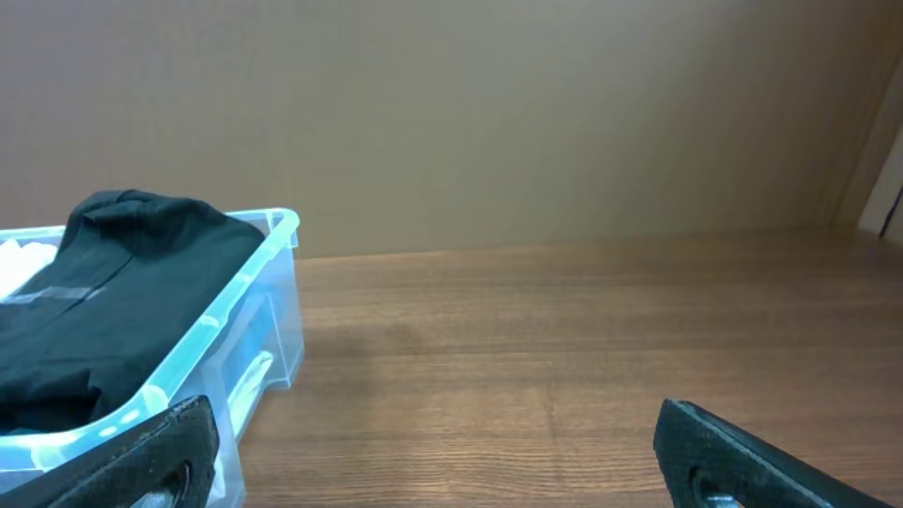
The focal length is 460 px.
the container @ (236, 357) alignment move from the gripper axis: left 5.6 inches / down 4.7 inches
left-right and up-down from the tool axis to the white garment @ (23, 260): left 13.7 inches / down 3.5 inches
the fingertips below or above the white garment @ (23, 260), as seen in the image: below
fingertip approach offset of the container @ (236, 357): 6.9 inches
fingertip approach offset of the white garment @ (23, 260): 10.2 inches
